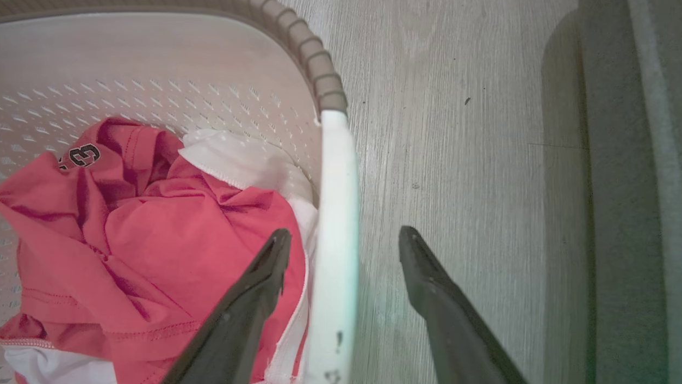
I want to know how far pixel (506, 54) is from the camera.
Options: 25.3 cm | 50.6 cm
25.3 cm
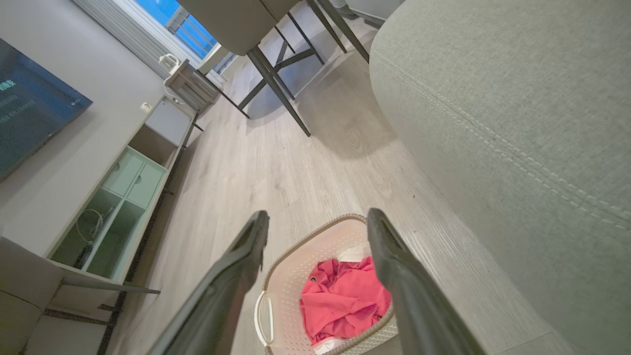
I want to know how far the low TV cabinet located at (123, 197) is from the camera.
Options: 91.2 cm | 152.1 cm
152.1 cm
